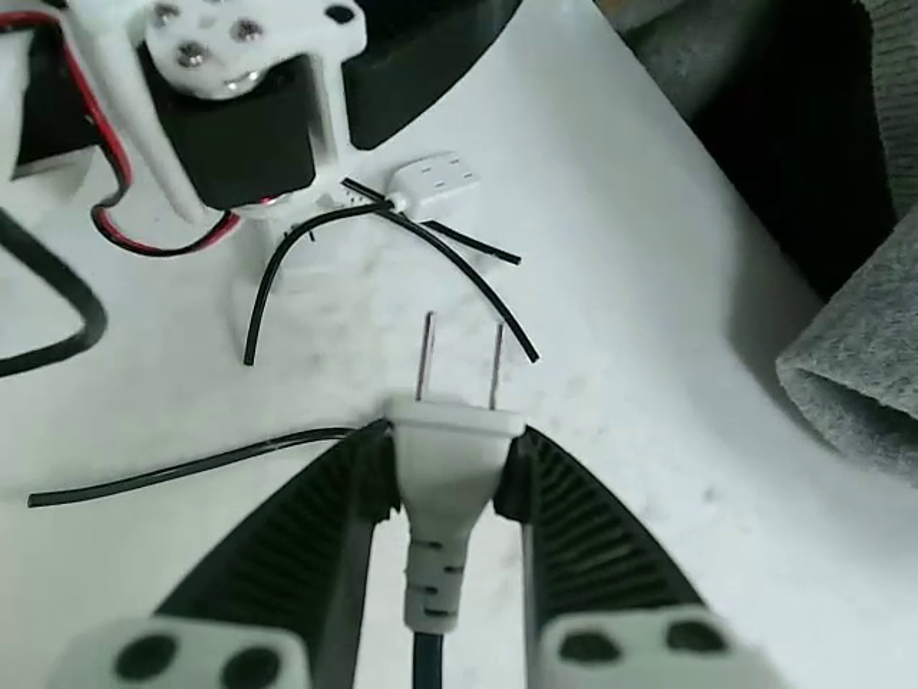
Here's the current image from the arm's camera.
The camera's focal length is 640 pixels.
Operator: please estimate depth for the grey garment @ (849, 372)
Robot: 331 millimeters
Operator: How far is the plug @ (432, 187) to the grey garment @ (849, 372)?
Robot: 238 millimeters
Operator: What's the minimum gripper opening that fits around the plug @ (432, 187)?
Robot: 33 millimeters
Operator: What distance is the plug @ (432, 187) from the camera at?
Robot: 357 millimeters
